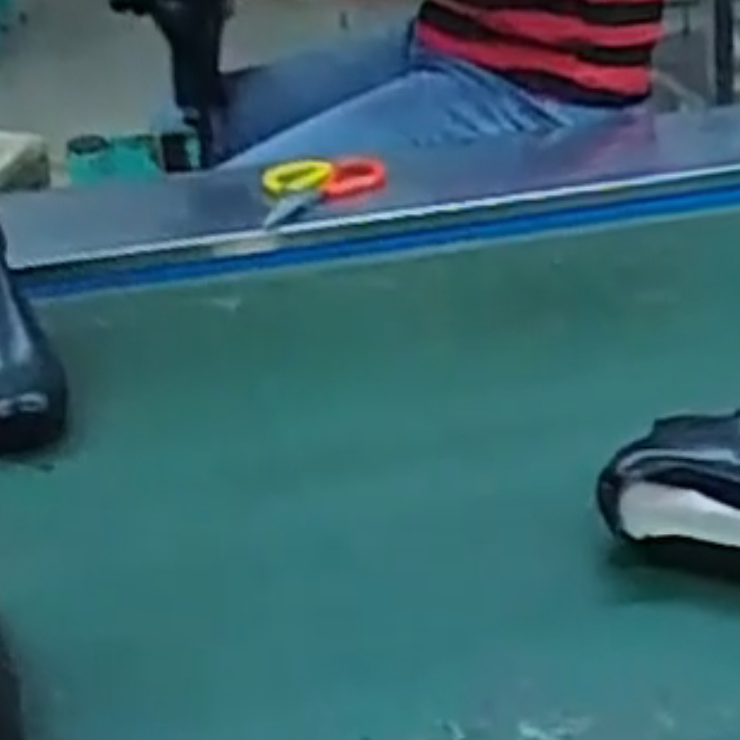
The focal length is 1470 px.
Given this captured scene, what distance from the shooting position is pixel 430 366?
1.10 meters

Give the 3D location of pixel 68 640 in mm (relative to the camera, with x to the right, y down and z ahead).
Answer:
(-159, 144, 790)

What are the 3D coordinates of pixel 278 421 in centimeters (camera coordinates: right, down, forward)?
(-6.4, 3.7, 104.8)

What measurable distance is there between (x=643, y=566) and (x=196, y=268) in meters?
0.59

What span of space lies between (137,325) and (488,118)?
1.638ft

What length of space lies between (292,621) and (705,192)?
682 mm

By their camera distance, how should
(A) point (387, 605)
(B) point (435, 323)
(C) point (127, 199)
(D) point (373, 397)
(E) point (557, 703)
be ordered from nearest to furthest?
1. (E) point (557, 703)
2. (A) point (387, 605)
3. (D) point (373, 397)
4. (B) point (435, 323)
5. (C) point (127, 199)

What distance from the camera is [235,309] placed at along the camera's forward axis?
1.21 m

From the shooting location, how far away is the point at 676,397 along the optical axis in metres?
1.06

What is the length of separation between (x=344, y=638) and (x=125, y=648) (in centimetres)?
11.7

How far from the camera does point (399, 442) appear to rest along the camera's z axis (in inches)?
40.19

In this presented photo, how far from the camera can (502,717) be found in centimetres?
68.1

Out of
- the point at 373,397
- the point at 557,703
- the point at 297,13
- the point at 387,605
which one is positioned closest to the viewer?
the point at 557,703

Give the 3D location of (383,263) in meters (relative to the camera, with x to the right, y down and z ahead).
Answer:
(0.012, -0.090, 1.268)

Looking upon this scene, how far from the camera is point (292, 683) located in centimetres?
75.1

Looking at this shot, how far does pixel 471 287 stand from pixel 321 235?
0.15 m

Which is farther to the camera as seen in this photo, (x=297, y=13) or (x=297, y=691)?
(x=297, y=13)

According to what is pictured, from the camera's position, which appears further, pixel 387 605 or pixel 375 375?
pixel 375 375

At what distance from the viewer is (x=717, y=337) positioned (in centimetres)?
109.2

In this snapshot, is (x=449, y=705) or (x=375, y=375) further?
(x=375, y=375)

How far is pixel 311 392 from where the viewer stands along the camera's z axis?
1.08m

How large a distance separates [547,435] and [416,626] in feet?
0.89

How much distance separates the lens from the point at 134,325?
3.893 feet
